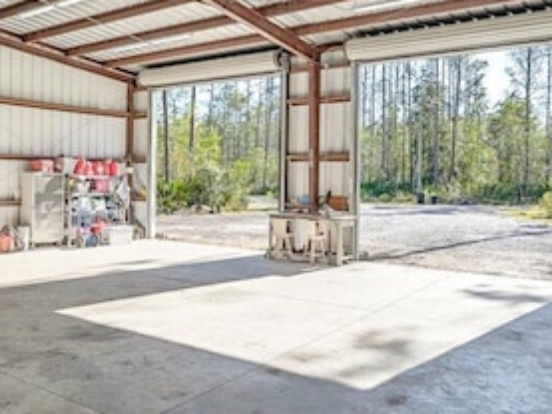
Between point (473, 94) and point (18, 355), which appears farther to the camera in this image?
point (473, 94)

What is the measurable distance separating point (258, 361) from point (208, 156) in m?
21.0

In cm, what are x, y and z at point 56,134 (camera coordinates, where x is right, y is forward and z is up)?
(-536, 1307, 177)

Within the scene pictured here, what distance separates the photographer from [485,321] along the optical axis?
22.4ft

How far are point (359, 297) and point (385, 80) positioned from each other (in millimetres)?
35274

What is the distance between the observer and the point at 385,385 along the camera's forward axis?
179 inches

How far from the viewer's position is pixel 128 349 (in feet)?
16.7

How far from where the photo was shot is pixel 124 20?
10878 mm

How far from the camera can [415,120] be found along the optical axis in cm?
3874

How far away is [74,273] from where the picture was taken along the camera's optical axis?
9.08 meters

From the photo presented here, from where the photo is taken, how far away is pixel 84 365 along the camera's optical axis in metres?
4.59

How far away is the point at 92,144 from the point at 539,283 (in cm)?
1019

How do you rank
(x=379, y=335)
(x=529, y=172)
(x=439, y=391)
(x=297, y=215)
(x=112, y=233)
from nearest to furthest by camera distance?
(x=439, y=391), (x=379, y=335), (x=297, y=215), (x=112, y=233), (x=529, y=172)

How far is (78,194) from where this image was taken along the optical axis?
509 inches

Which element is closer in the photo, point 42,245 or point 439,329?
point 439,329

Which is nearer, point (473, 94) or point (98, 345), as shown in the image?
point (98, 345)

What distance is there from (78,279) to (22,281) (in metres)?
0.83

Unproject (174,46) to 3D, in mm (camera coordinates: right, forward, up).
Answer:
(-2407, 12805, 3756)

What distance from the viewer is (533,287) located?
29.8 ft

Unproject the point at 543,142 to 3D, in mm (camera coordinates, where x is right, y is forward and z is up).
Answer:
(14876, 34797, 3821)

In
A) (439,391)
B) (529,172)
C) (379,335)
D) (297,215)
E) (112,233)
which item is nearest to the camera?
(439,391)

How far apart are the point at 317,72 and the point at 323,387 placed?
8.86 m

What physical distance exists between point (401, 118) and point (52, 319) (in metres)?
35.8
